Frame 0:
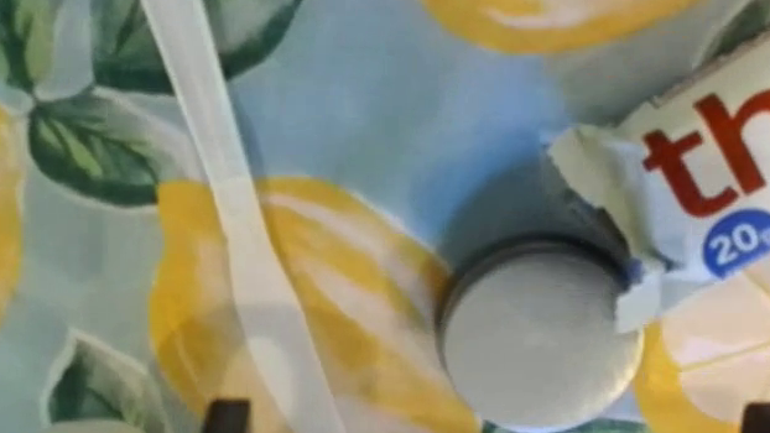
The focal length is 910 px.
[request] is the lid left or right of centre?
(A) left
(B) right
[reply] (B)
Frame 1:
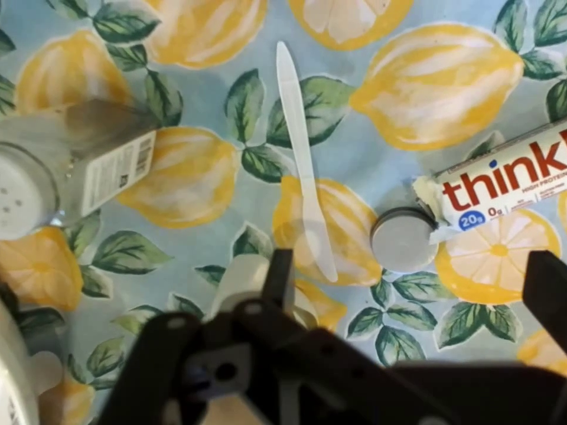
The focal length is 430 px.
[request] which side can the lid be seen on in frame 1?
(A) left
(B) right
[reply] (B)
